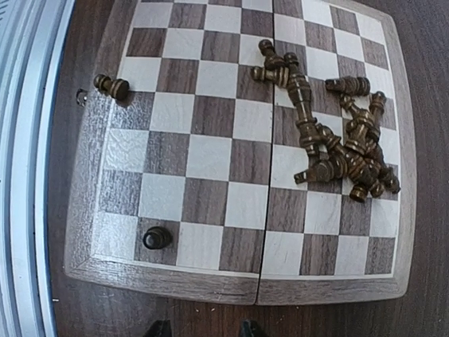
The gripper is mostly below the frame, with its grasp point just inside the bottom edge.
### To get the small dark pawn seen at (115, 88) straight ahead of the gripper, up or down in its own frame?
up

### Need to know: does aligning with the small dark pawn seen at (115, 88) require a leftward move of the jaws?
Yes.

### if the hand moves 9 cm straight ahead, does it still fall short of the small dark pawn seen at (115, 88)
Yes.

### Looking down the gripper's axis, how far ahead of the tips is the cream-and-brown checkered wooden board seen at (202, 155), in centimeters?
11.7

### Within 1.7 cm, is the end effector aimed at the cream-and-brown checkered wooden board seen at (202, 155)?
No.

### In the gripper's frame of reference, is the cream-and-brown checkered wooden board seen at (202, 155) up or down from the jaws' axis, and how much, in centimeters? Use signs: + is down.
-3.4

